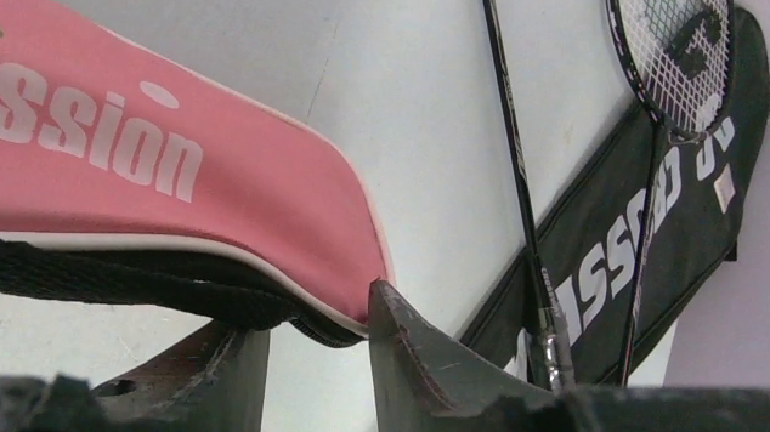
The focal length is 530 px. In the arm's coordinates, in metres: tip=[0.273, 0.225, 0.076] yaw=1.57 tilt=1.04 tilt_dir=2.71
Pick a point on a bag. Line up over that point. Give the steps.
Bag: pixel (589, 227)
Spot straight below the gripper: (314, 297)
Error right in the picture ≈ 0.291 m
Error up in the picture ≈ 0.026 m
Picture right, in the arm's axes = (cos(yaw), sin(yaw)) = (cos(1.57), sin(1.57)) = (0.001, 1.000)
Picture up, in the arm's axes = (-sin(yaw), cos(yaw)) = (-1.000, 0.001)
Move = error right · picture right + error up · picture up = 0.291 · (0.001, 1.000) + 0.026 · (-1.000, 0.001) = (-0.026, 0.291) m
Goal = tip + move = (0.273, 0.225) + (-0.026, 0.291) = (0.247, 0.516) m
Length of the move = √((-0.026)² + 0.291²) = 0.292 m
Lined up before the move (within 0.02 m)? 0.292 ≥ 0.02, so no
